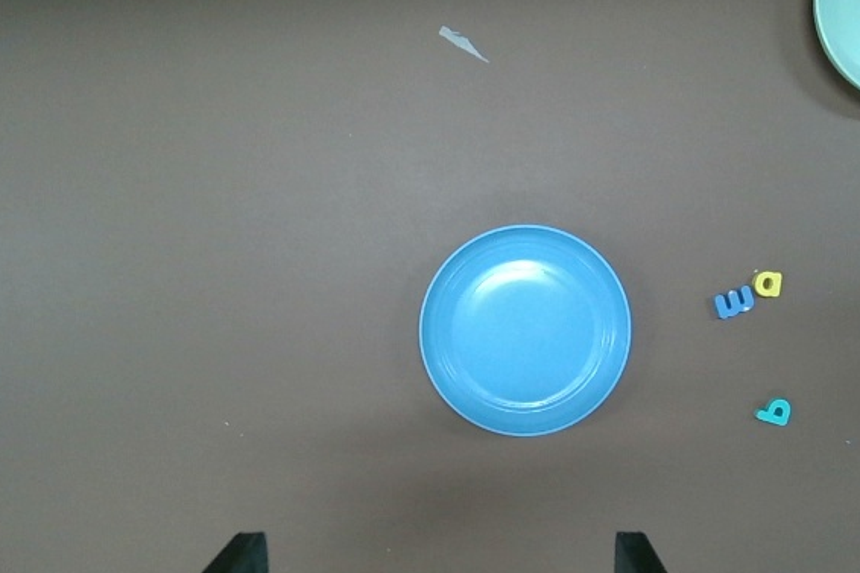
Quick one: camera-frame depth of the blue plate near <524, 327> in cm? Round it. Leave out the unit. 56
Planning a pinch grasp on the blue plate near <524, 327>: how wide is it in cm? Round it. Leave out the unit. 20
